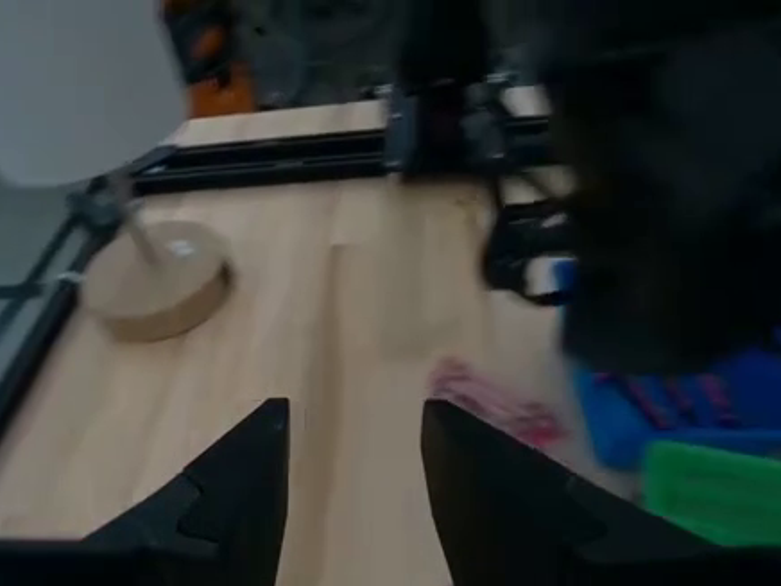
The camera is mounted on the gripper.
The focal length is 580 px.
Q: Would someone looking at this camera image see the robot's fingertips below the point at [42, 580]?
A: No.
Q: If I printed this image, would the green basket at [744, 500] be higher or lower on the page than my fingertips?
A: Lower.
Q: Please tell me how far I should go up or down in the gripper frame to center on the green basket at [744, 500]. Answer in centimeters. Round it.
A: Down by 14cm.
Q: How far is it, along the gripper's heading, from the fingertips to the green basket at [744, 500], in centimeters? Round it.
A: 17cm.
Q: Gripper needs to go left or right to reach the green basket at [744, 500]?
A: right
